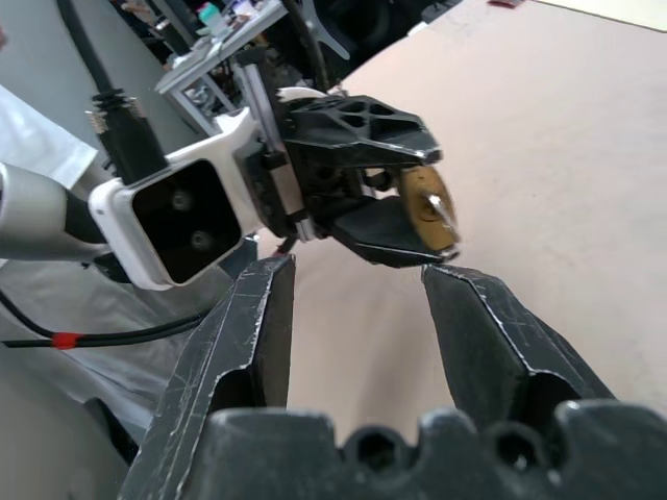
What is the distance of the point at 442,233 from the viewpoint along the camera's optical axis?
0.113 m

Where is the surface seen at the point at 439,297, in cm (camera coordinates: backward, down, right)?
(-9.9, 1.1, 2.7)

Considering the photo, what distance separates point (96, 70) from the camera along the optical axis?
147mm

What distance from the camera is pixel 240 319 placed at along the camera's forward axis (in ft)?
0.222

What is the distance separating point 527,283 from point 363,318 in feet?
0.344

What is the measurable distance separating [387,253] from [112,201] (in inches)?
3.68

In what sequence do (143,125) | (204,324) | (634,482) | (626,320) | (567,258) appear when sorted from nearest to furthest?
(634,482)
(204,324)
(143,125)
(626,320)
(567,258)

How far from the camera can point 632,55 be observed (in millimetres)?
320

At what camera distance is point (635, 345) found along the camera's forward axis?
18.6 centimetres

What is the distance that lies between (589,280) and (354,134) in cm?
17.0

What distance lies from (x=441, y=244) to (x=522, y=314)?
0.046 m

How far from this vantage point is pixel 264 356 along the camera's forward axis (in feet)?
0.209

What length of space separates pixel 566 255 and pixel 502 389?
0.201 metres

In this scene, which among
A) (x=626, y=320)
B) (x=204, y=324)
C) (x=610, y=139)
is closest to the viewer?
(x=204, y=324)

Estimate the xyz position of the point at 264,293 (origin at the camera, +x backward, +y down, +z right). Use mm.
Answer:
(-72, 8, -11)

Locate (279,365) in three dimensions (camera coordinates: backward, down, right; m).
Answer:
(-0.072, 0.020, -0.009)

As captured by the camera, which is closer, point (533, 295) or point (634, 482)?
point (634, 482)

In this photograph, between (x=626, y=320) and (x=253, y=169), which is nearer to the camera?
(x=253, y=169)

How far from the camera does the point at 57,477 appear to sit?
0.199 m

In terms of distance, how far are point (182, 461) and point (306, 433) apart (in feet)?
0.057

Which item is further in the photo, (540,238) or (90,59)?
(540,238)

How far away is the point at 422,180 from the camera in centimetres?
11.2

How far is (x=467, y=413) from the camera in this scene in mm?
76
